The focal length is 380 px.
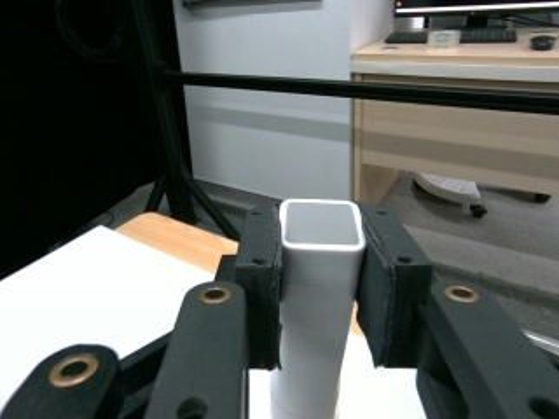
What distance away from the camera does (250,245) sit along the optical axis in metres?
0.082

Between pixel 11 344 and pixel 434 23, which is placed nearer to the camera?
pixel 11 344

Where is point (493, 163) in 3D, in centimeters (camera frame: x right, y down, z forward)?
(71.1, -15.4, 124.7)

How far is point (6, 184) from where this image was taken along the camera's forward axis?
1273 mm

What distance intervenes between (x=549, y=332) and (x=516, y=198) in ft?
2.771

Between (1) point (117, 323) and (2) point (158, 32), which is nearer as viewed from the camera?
(1) point (117, 323)

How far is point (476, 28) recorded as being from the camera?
1343 mm

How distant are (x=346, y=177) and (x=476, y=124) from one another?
51.8cm

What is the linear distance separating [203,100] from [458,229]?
4.224ft

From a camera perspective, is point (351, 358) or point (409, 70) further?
point (409, 70)

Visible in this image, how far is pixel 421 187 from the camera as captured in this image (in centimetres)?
195.7

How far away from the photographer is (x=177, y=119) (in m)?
1.659

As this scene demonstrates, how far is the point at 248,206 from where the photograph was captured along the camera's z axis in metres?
1.915

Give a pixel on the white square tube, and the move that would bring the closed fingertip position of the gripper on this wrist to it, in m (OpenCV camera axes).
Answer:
(317, 288), offset (-0.001, 0.013, -0.020)

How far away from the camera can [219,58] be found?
1.588 metres

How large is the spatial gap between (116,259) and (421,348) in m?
0.587

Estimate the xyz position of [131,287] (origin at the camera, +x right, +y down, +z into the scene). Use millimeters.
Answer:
(-205, 108, 528)

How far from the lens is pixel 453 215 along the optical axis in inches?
68.22
